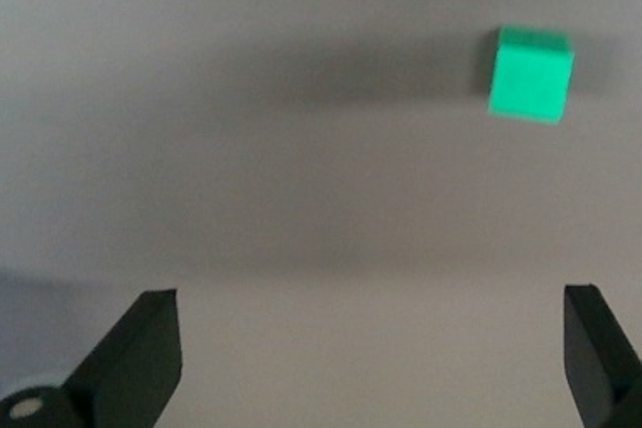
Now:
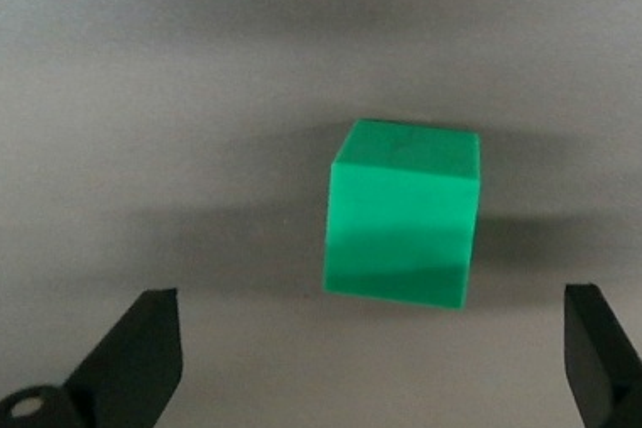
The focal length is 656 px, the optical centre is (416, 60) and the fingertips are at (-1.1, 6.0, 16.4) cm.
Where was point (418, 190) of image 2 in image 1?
[545, 60]
